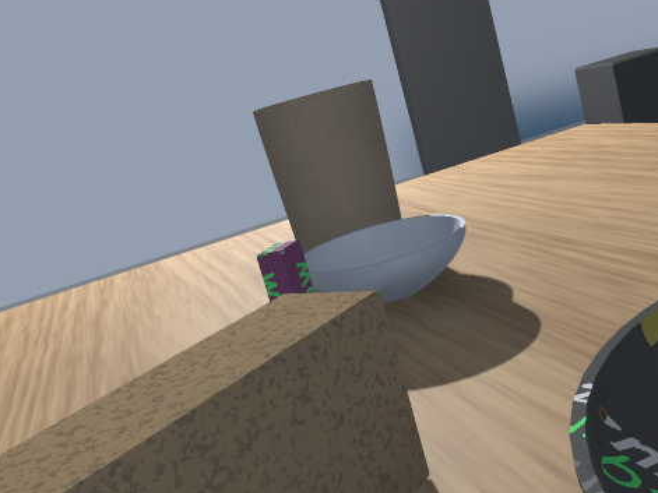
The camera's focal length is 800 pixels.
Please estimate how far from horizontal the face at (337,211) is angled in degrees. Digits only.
87
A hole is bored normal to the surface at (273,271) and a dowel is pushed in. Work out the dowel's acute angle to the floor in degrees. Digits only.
0
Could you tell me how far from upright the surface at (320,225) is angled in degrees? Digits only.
3
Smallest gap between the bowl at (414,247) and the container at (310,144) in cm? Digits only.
0.9
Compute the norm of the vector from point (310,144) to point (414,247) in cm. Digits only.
8.1
